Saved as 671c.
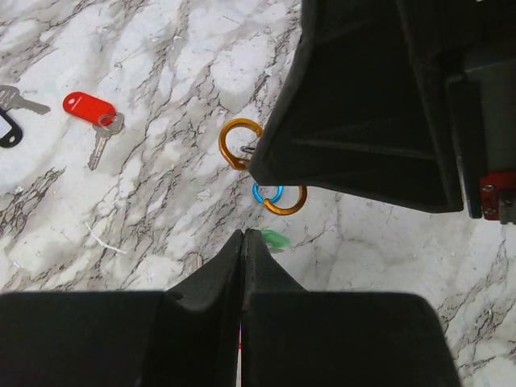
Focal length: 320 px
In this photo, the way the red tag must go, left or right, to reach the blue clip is right.
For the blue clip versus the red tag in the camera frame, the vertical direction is down.
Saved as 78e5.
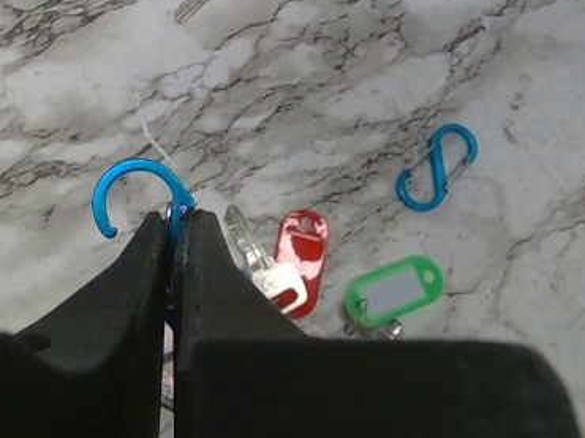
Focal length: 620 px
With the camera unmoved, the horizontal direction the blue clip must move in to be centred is left.
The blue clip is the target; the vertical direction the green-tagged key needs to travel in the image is up.
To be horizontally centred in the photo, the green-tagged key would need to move left.
